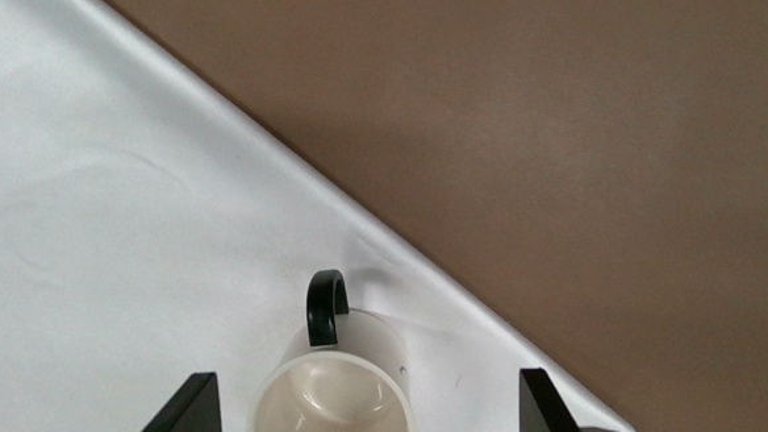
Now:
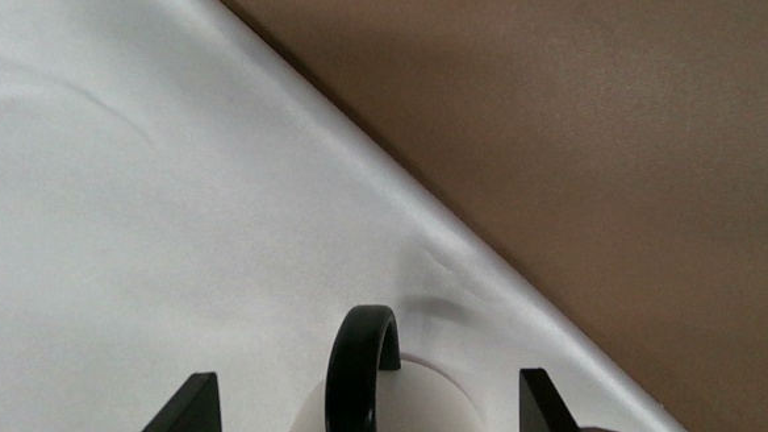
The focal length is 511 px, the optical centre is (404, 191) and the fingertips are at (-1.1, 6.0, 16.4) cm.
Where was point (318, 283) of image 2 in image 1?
[292, 263]
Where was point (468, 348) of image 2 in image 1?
[390, 299]
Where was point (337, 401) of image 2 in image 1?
[313, 307]
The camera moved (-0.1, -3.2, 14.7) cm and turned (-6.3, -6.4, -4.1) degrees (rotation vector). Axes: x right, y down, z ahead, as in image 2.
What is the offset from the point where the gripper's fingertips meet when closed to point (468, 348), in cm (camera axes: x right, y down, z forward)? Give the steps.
Same point in image 1: (390, 299)
Lens distortion: small
Without the rotation = (390, 299) rotated by (6.3, 6.4, 4.1) degrees = (441, 242)
Disparity in y = 242 - 348 = -106 px
Pixels from centre = 242 - 191 = 51 px
Depth = (focal length * move down - pixels from centre * move ahead) / disparity = (511 * (-3.2) - 51 * 14.7) / (-106) = (-1635.2 - 749.7) / (-106) = -2384.9 / (-106) = 22.5 cm
Right of the camera = (x - centre x) * depth / focal length = (468 - 404) * 22.5 / 511 = 2.8 cm
Down from the camera = (y - centre y) * depth / focal length = (348 - 191) * 22.5 / 511 = 6.9 cm
From the fingertips = (right, down, depth) - fingertips = (2.8, 6.9, 22.5) - (-1.1, 6.0, 16.4) = (3.9, 0.9, 6.1) cm
Would closing now pinch that exact spot? no
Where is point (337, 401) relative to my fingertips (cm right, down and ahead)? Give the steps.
Same point in image 1: (313, 307)
Lens distortion: small
Without the rotation = (313, 307) rotated by (6.3, 6.4, 4.1) degrees = (366, 243)
Disparity in y = 243 - 401 = -158 px
Pixels from centre = 243 - 191 = 52 px
Depth = (focal length * move down - pixels from centre * move ahead) / disparity = (511 * (-3.2) - 52 * 14.7) / (-158) = (-1635.2 - 764.4) / (-158) = -2399.6 / (-158) = 15.2 cm
Right of the camera = (x - centre x) * depth / focal length = (337 - 404) * 15.2 / 511 = -2.0 cm
Down from the camera = (y - centre y) * depth / focal length = (401 - 191) * 15.2 / 511 = 6.2 cm
From the fingertips = (right, down, depth) - fingertips = (-2.0, 6.2, 15.2) - (-1.1, 6.0, 16.4) = (-0.9, 0.2, -1.2) cm
Would closing now pinch that exact spot? yes
